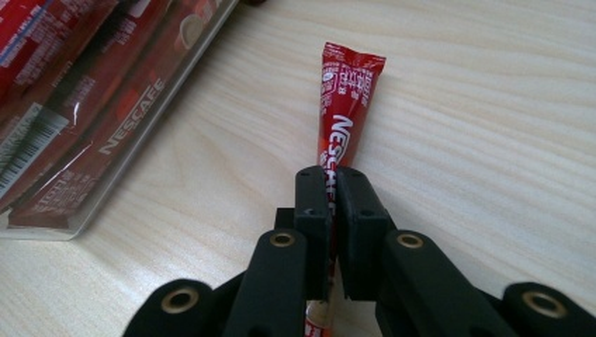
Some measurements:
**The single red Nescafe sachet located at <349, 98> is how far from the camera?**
It's roughly 4.2 inches from the lens.

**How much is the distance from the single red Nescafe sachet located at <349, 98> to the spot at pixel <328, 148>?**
Around 0.8 inches, point to point.

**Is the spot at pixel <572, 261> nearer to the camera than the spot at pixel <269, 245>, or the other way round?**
The spot at pixel <269, 245>, it seems.

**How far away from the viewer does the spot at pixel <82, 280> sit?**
4.9 inches, roughly.

